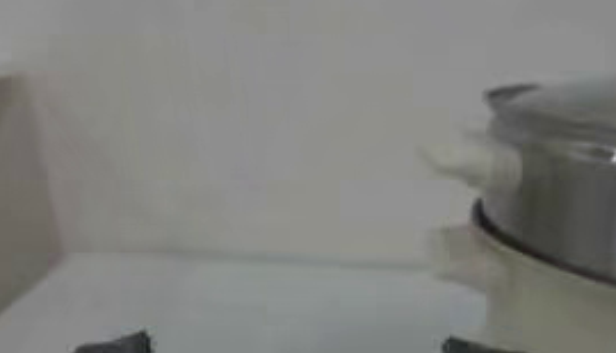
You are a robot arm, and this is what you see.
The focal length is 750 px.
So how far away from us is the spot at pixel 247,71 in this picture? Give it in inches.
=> 31.0 in
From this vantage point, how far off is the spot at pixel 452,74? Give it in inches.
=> 30.4 in
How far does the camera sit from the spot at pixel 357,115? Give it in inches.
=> 31.0 in
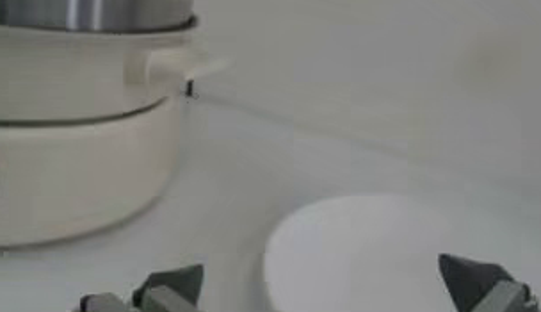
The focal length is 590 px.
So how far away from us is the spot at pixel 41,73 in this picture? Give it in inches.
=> 13.7 in
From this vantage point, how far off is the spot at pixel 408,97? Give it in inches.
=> 27.9 in
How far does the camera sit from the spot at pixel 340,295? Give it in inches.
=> 16.1 in
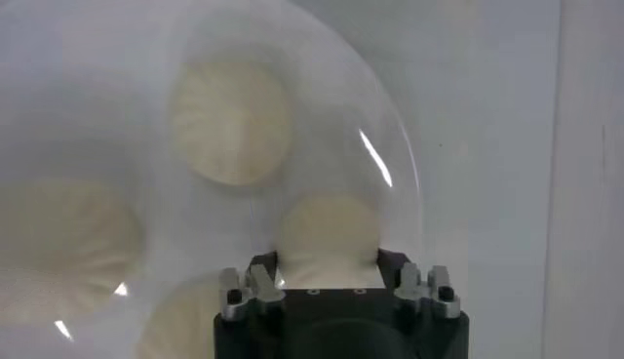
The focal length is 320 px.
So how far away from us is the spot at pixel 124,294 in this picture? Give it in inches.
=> 8.0 in
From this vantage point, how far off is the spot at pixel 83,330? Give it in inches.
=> 7.8 in
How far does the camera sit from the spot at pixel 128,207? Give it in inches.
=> 8.0 in
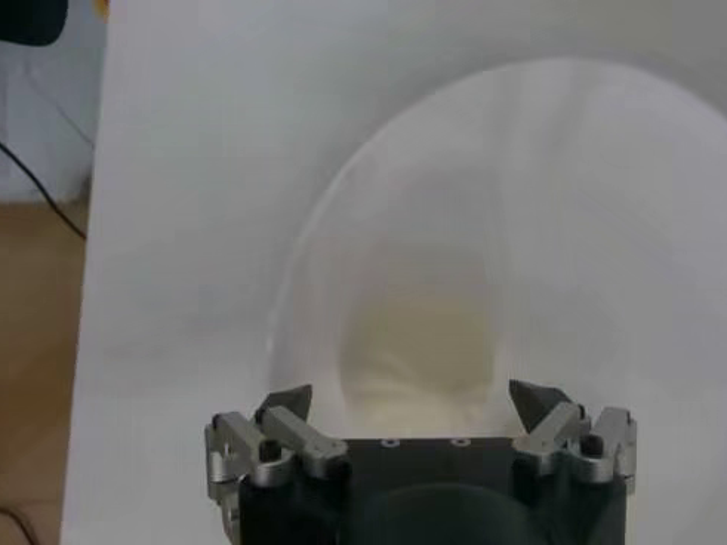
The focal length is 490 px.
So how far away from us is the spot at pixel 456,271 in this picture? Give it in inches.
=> 10.2 in
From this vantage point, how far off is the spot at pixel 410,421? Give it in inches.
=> 10.3 in
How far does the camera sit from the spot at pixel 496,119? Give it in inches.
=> 9.3 in
